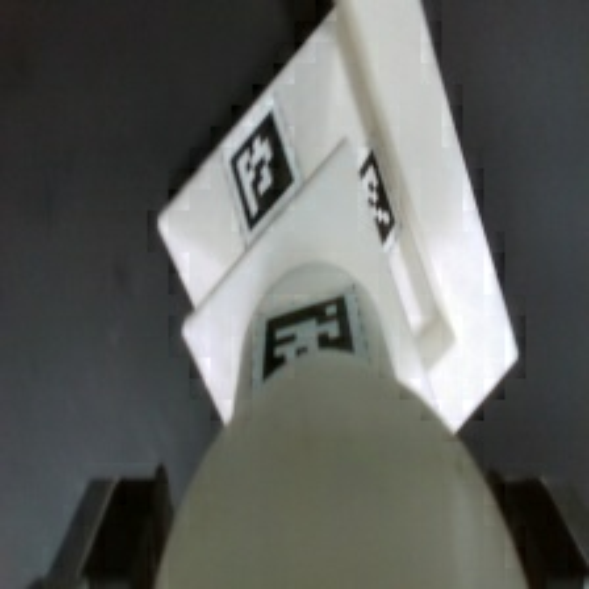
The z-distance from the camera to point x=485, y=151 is 18.3 cm.
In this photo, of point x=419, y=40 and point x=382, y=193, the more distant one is point x=382, y=193.
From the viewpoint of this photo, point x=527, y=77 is 18.0 cm away.
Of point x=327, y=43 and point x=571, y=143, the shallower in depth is point x=327, y=43.
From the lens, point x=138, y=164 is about 17.1 cm away.
